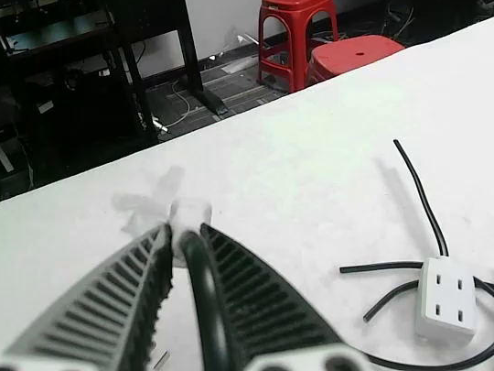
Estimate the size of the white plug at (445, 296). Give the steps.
Actual size ≈ 5.1 cm
Edge pixels: (445, 256), (445, 341)
Apparent size = 341 − 256 = 85 px
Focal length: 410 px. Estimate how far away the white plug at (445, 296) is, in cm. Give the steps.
Depth = focal length × actual size / apparent size = 410 × 5.1 / 85 = 24.6 cm
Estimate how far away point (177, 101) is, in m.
1.774
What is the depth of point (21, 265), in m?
0.362
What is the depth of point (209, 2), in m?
1.790
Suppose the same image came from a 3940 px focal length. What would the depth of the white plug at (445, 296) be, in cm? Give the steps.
Depth = focal length × actual size / apparent size = 3940 × 5.1 / 85 = 236.4 cm
